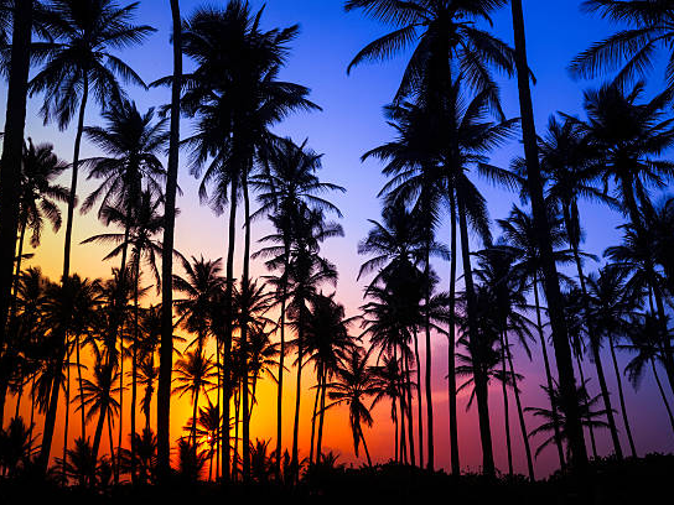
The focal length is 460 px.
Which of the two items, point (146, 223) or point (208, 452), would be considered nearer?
point (208, 452)

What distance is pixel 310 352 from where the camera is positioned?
30.2 metres

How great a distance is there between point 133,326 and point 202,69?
53.2 feet

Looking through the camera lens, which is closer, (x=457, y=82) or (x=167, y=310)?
(x=167, y=310)

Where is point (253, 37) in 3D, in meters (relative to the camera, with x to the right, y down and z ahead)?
(-3.45, -8.85, 18.78)

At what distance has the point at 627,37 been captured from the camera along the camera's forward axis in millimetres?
13573

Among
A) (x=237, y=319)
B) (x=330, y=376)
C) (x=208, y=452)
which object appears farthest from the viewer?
(x=330, y=376)

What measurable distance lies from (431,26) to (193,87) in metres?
9.64

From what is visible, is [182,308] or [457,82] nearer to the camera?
[457,82]

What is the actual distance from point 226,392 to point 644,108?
20356mm

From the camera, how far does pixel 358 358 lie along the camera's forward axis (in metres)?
36.4

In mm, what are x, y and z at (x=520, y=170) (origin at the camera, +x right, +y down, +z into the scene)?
(9739, -4364, 24314)

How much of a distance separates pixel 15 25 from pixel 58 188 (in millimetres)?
19321

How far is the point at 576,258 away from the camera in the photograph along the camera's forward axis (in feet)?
75.8

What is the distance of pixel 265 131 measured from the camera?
20154 mm

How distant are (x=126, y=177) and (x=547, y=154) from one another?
21701 mm

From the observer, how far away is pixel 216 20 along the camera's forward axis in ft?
60.3

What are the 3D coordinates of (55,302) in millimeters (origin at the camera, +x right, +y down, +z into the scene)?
(-11921, 2122, 19181)

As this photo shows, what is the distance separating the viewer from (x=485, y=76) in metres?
16.0

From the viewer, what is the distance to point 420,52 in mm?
15768

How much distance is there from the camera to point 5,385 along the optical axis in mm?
19111

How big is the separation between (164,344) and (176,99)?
6.57 metres

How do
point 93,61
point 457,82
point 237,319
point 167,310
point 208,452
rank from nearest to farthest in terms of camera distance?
point 167,310
point 208,452
point 457,82
point 93,61
point 237,319
